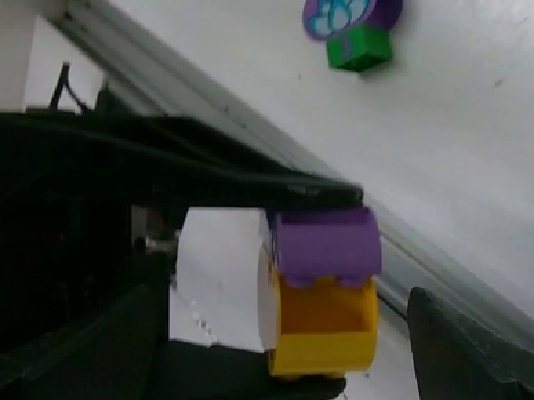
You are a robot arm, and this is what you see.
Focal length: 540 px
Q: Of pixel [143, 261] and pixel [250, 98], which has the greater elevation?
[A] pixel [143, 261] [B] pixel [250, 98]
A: [A] pixel [143, 261]
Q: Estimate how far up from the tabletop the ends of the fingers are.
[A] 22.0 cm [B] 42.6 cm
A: [A] 22.0 cm
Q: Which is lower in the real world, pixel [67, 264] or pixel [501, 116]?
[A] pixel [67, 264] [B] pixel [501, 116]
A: [B] pixel [501, 116]
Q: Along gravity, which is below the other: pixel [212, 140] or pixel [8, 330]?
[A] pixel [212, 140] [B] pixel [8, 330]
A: [A] pixel [212, 140]
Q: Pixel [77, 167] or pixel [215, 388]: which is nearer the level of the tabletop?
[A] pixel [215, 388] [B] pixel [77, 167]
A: [A] pixel [215, 388]
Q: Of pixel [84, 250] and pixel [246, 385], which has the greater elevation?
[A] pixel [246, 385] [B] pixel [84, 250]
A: [B] pixel [84, 250]
